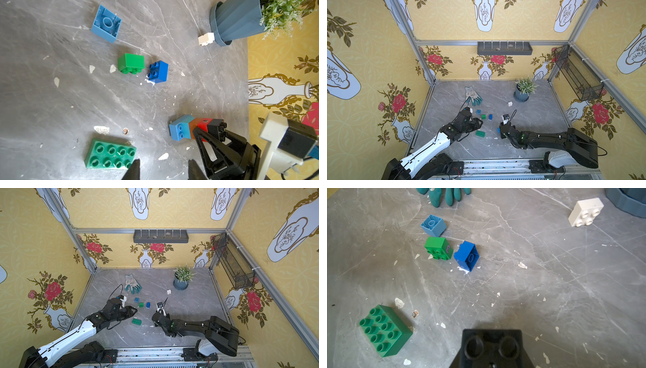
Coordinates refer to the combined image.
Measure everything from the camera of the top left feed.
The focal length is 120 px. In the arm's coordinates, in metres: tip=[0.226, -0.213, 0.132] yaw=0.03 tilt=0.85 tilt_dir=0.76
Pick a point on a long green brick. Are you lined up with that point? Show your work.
Long green brick: at (109, 155)
Where the gripper would land, going straight down: (110, 136)
Error right in the image: about -0.007 m
Error up in the image: about -0.020 m
Image right, in the arm's axes = (cos(yaw), sin(yaw)) = (cos(0.03), sin(0.03)) = (1.000, 0.030)
Image up, in the arm's axes = (-sin(yaw), cos(yaw)) = (-0.030, 1.000)
Move = error right * image right + error up * image up = -0.007 * (1.000, 0.030) + (-0.020) * (-0.030, 1.000) = (-0.006, -0.020) m
Goal = tip + move = (0.226, -0.213) + (-0.006, -0.020) = (0.220, -0.233) m
Distance to move = sqrt((-0.006)^2 + (-0.020)^2) = 0.021 m
Lined up (within 0.02 m)? 0.021 >= 0.02, so no
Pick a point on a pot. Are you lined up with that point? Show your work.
Pot: at (236, 19)
Where the gripper would land, going straight down: (110, 136)
Error right in the image: about 0.312 m
Error up in the image: about 0.270 m
Image right, in the arm's axes = (cos(yaw), sin(yaw)) = (cos(0.03), sin(0.03)) = (1.000, 0.030)
Image up, in the arm's axes = (-sin(yaw), cos(yaw)) = (-0.030, 1.000)
Move = error right * image right + error up * image up = 0.312 * (1.000, 0.030) + 0.270 * (-0.030, 1.000) = (0.304, 0.279) m
Goal = tip + move = (0.226, -0.213) + (0.304, 0.279) = (0.530, 0.066) m
Distance to move = sqrt(0.304^2 + 0.279^2) = 0.413 m
Lined up (within 0.02 m)? 0.413 >= 0.02, so no
